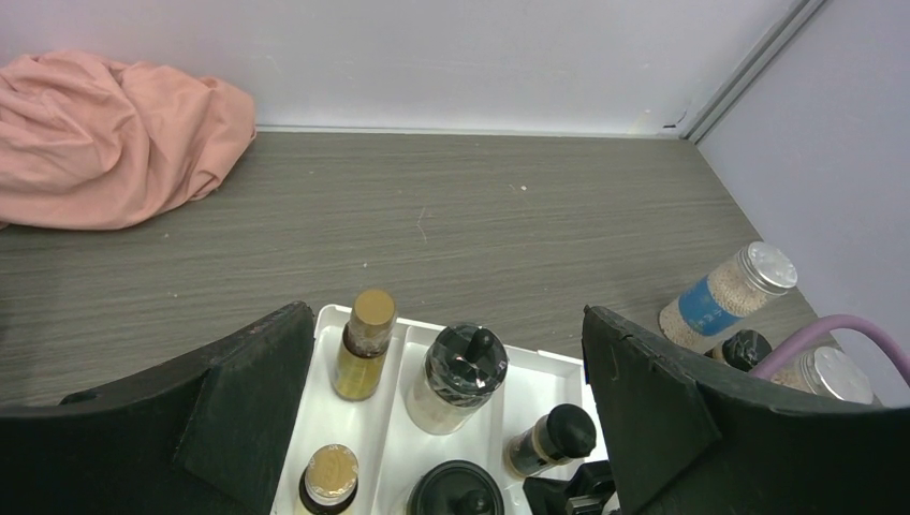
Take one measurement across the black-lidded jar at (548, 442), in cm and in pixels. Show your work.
Actual size: about 3.8 cm
Opposite edges: (540, 418), (557, 465)
Size in pixels = sqrt((557 - 540)^2 + (465 - 418)^2) = 50 px
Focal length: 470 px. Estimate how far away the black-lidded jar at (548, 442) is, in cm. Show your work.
Depth = focal length * actual size / size in pixels = 470 * 3.8 / 50 = 35.7 cm
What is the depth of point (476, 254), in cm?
56.4
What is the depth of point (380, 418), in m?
0.42
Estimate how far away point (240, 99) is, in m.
0.51
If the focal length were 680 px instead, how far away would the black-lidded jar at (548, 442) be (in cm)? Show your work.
Depth = focal length * actual size / size in pixels = 680 * 3.8 / 50 = 51.7 cm
